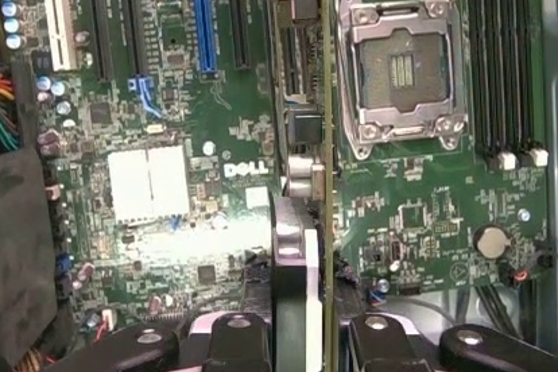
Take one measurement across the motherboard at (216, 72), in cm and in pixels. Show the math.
Actual size ≈ 30.2 cm
Opposite edges: (36, 96), (539, 31)
Size in pixels = √((539 - 36)² + (96 - 31)²) = 507 px
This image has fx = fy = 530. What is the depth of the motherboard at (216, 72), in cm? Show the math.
Depth = focal length · actual size / size in pixels = 530 · 30.2 / 507 = 31.6 cm
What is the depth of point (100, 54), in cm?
30.3
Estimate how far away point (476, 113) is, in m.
0.327
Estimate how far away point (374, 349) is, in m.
0.096
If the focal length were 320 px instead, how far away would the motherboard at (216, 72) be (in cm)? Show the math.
Depth = focal length · actual size / size in pixels = 320 · 30.2 / 507 = 19.1 cm
